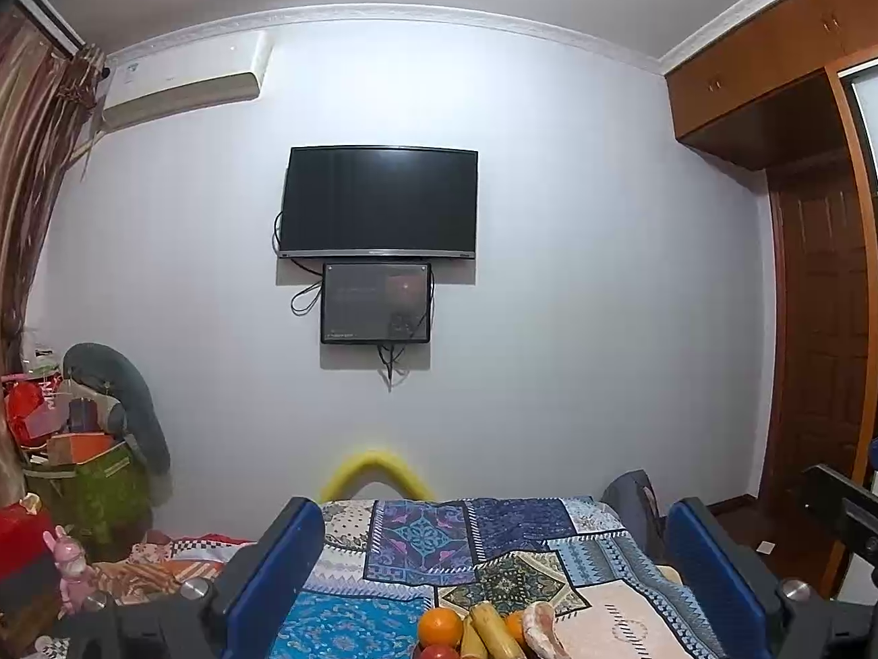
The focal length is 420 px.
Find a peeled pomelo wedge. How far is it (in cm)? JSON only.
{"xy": [541, 634], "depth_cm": 43.7}
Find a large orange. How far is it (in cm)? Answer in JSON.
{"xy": [440, 626], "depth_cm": 45.6}
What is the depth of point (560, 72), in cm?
152.6
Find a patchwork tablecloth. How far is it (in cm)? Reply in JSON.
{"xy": [355, 649], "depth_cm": 44.4}
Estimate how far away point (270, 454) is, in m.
1.404
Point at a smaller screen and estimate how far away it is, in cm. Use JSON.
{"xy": [376, 303], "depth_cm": 138.9}
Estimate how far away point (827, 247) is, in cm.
151.8
